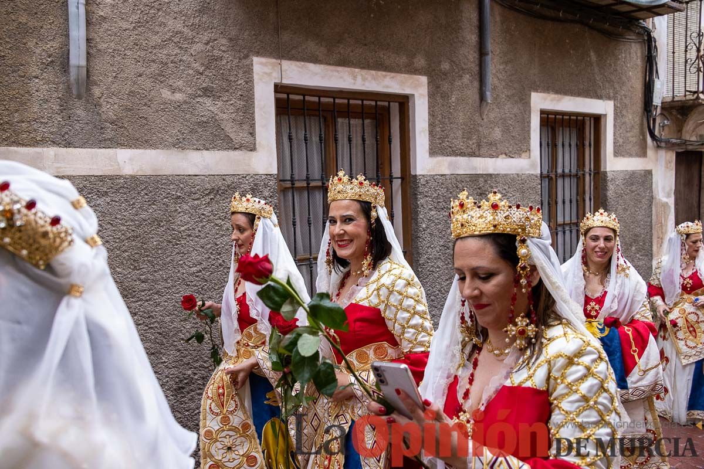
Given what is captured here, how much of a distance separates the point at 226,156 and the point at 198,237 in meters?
0.68

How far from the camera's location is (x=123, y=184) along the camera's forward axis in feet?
13.2

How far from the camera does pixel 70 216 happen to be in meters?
1.43

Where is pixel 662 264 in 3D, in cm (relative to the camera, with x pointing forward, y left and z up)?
(651, -353, -34)

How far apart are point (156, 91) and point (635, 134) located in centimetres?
721

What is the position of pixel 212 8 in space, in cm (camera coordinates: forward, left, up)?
(444, 108, 175)

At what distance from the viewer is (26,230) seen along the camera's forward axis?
51.3 inches

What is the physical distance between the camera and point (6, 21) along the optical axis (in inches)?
140

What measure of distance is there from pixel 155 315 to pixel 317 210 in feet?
6.14

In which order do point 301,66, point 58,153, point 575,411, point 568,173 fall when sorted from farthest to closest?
1. point 568,173
2. point 301,66
3. point 58,153
4. point 575,411

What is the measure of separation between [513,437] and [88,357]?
4.52 ft

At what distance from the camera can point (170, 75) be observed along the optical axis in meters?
4.23

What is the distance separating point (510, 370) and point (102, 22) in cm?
349

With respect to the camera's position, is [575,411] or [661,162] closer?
[575,411]

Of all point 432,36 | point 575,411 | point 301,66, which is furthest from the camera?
point 432,36

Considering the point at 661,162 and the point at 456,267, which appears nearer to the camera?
the point at 456,267

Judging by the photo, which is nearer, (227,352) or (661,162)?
(227,352)

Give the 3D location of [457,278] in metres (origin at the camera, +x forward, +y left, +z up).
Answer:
(2.29, -0.42, -0.17)

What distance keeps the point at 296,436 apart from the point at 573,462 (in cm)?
201

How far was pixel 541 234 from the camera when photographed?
7.17ft

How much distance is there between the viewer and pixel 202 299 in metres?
4.43

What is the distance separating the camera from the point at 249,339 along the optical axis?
3844 millimetres

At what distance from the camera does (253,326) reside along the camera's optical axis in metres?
3.84
